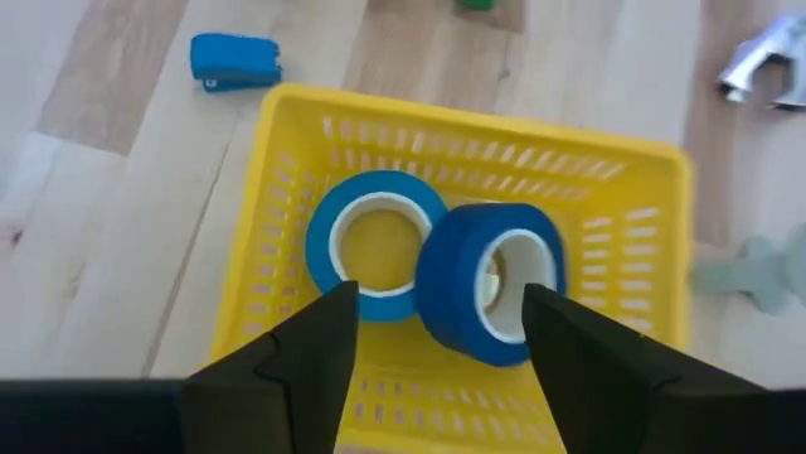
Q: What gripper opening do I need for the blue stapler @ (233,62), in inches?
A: Around 1.0 in.
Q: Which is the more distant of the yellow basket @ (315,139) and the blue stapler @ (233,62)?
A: The blue stapler.
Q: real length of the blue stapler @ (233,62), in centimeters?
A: Around 3.8 cm.
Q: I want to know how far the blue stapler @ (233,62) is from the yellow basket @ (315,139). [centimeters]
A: Around 6.3 cm.
